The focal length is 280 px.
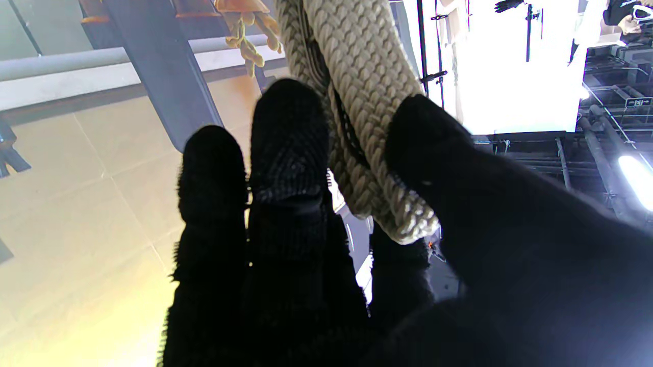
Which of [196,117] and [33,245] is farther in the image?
[196,117]

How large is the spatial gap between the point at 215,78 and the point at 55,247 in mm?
299

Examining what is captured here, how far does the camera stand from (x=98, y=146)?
324mm

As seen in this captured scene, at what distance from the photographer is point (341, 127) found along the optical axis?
0.10m

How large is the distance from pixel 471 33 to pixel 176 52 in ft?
11.15

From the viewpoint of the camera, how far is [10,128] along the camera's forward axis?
27.0 cm

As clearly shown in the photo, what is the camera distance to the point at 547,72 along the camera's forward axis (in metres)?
3.23

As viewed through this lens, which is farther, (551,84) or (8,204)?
(551,84)

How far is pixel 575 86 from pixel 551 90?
0.25 metres

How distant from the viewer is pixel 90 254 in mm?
317

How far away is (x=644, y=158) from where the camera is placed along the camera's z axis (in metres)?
3.60

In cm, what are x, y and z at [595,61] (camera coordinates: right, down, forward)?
(496.7, -225.9, 504.7)

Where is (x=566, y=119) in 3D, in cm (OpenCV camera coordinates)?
(332.8, -88.7, 381.5)

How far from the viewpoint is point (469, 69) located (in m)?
2.97

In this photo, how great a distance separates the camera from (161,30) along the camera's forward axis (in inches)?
14.96

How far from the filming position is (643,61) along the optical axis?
447.3 cm

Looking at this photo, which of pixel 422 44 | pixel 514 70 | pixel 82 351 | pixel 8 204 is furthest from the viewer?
pixel 514 70

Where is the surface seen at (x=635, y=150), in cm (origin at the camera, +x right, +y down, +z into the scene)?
(437.2, -47.2, 384.3)

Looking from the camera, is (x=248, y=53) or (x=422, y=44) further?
(x=422, y=44)

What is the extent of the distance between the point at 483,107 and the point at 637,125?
2.92 m

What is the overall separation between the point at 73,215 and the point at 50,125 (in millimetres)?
100

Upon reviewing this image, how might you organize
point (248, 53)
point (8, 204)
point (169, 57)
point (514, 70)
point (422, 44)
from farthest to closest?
point (514, 70), point (422, 44), point (248, 53), point (169, 57), point (8, 204)

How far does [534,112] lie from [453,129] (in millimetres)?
4705
